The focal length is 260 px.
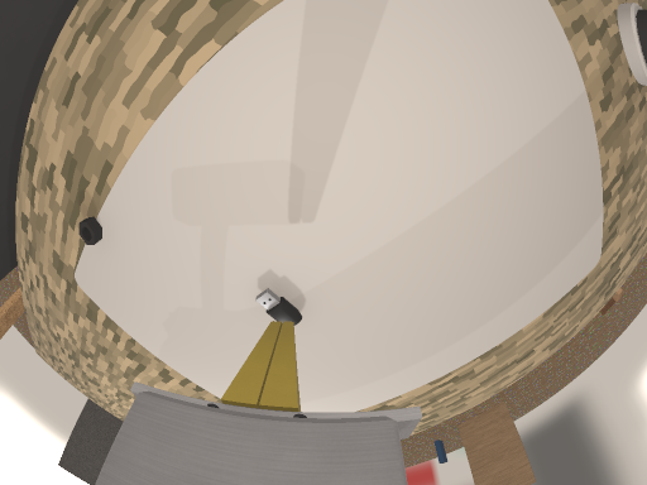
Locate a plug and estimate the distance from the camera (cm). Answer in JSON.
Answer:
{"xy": [278, 307], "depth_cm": 16.4}

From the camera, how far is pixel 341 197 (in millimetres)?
139

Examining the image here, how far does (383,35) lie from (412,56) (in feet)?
0.060

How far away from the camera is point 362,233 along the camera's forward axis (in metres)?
0.150

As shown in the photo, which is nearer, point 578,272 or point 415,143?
point 415,143

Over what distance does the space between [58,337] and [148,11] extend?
0.463 metres

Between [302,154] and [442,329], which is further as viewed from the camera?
[442,329]

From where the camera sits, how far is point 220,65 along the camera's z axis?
10.3 cm

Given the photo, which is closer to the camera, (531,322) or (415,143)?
(415,143)

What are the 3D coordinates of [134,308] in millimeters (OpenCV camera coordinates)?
(-172, 60, 183)

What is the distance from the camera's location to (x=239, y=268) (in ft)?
0.528

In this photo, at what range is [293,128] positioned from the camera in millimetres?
121

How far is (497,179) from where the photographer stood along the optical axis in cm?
13.2

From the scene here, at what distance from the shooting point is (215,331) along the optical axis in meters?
0.191

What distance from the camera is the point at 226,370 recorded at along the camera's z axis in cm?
22.0

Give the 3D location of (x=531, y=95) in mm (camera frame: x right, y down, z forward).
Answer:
(130, -92, 104)

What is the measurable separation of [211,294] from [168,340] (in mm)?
91

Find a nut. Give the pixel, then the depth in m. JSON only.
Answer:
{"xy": [94, 227], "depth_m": 0.137}

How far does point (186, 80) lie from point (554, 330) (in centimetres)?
42.8
